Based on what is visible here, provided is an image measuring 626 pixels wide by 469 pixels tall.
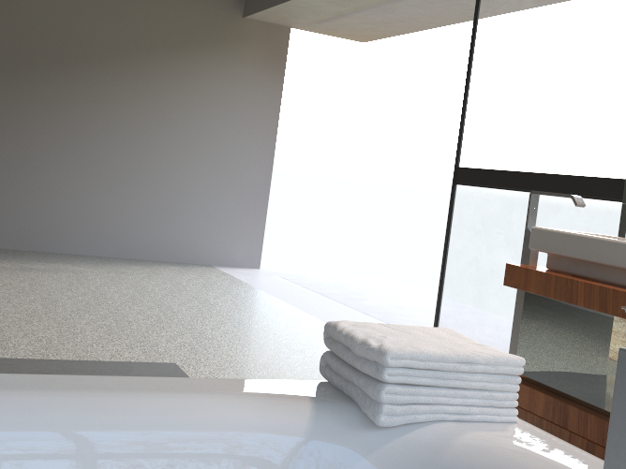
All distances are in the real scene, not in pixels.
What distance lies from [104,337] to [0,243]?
3207 mm

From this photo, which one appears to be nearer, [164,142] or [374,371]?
[374,371]

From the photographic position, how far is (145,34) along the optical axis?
7.23 metres

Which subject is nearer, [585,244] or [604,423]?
[604,423]

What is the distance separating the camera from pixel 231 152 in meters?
7.68

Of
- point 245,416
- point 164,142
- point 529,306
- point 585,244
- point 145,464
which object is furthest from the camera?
point 164,142

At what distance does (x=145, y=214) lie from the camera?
742 centimetres

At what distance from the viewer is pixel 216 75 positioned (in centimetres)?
754

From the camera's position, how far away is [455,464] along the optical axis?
4.93ft

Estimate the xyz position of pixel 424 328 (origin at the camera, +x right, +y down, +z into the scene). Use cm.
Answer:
(25, 20, 185)

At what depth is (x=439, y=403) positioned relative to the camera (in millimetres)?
1589

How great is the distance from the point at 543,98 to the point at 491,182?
8.27 ft

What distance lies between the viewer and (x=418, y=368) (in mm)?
1563

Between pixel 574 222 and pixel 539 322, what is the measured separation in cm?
305

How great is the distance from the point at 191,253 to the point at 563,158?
3420 millimetres

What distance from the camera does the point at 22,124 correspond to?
689cm

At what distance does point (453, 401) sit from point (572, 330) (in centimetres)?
137

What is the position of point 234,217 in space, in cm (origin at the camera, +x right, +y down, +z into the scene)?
(-73, -16, 777)

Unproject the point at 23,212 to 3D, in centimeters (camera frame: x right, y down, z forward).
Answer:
(-245, -19, 699)

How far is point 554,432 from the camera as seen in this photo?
2.80 metres

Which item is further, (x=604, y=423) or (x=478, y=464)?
(x=604, y=423)

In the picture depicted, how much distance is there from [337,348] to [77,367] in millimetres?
2135

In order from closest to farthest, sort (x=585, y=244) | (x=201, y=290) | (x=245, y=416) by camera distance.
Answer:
1. (x=245, y=416)
2. (x=585, y=244)
3. (x=201, y=290)
